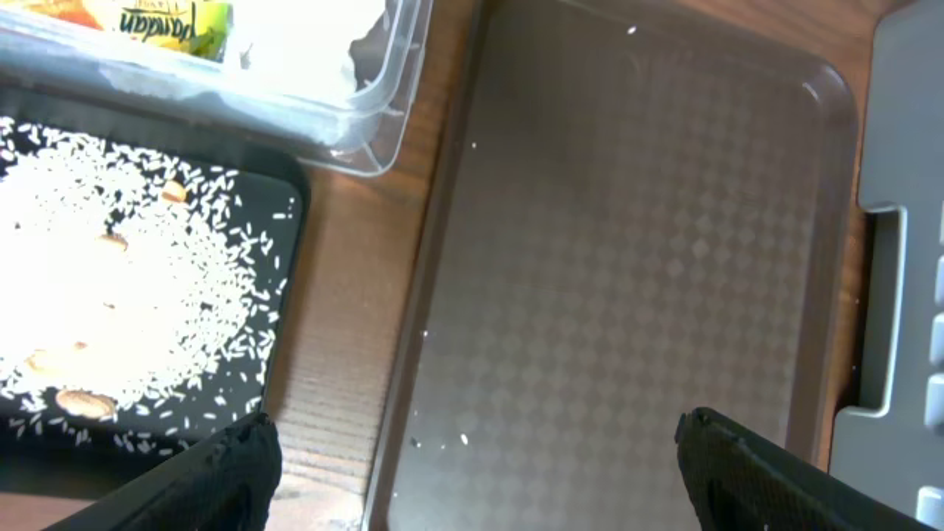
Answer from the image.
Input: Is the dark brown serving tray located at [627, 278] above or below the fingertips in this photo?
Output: Above
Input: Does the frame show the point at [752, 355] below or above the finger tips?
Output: Above
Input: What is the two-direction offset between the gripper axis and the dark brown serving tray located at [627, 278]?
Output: Right 10.4cm, then down 7.9cm
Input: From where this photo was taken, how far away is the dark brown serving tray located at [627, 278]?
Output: About 32.7cm
